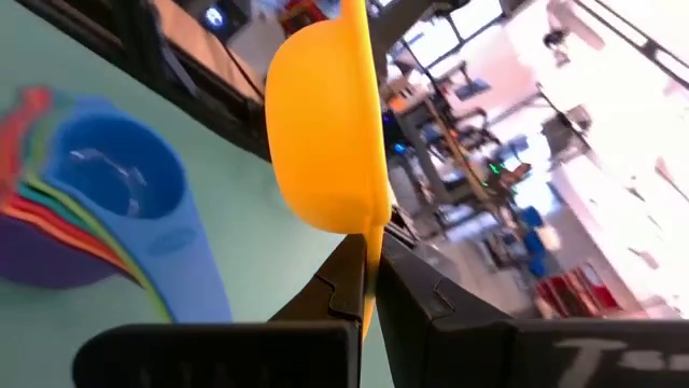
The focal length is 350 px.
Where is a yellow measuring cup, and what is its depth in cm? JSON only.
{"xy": [322, 119], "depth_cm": 8.0}
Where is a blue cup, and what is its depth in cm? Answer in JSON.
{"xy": [113, 177], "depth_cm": 17.7}
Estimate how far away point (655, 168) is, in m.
3.08
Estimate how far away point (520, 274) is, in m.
3.31
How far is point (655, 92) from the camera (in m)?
3.17
